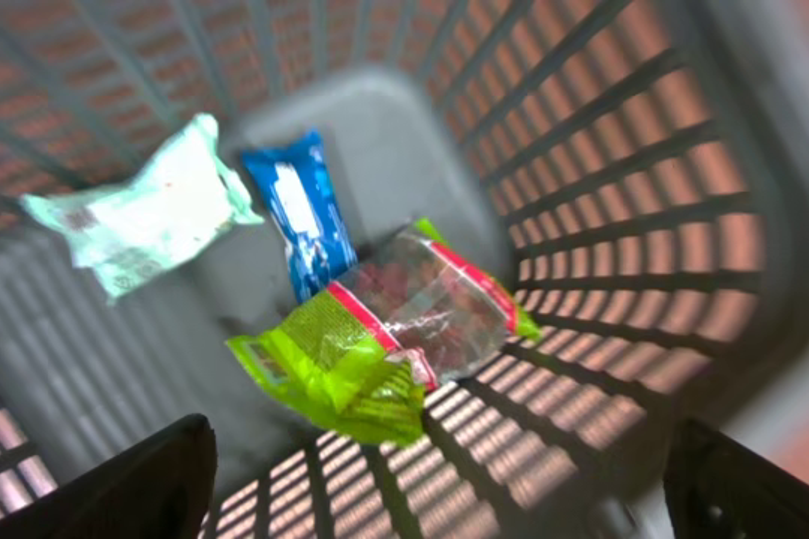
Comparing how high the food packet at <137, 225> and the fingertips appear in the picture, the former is higher.
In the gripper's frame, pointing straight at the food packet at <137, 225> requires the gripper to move down.
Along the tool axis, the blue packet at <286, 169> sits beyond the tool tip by 26.4 cm.
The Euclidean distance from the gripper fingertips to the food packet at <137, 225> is 29.4 cm.
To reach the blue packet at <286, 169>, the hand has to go left.
